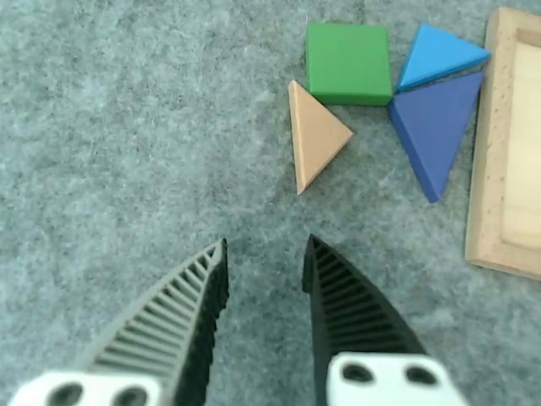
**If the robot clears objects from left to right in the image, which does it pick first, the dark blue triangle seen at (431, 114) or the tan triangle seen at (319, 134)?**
the tan triangle

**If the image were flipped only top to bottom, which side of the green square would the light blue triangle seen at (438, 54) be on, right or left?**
right

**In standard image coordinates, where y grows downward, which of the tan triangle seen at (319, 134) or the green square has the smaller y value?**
the green square

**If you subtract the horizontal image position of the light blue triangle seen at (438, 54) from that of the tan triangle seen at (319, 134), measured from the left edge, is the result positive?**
no

